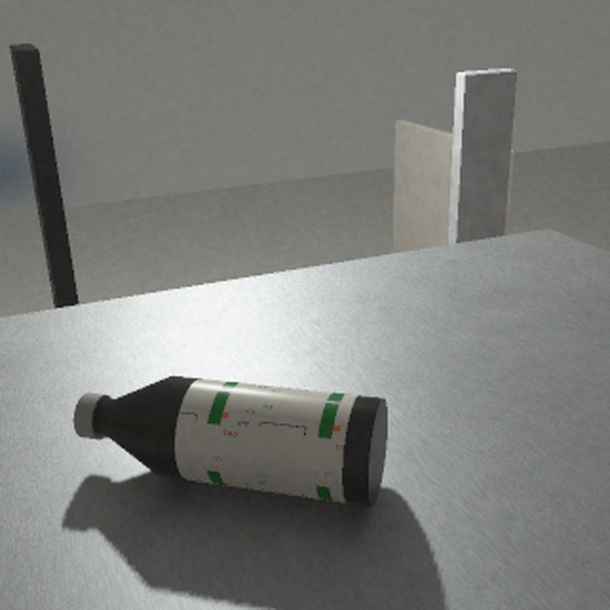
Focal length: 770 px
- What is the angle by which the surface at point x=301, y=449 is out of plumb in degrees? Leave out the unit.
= 26
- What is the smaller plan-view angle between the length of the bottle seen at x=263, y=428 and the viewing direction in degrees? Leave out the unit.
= 74
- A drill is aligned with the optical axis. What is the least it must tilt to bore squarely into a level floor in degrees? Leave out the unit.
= 68
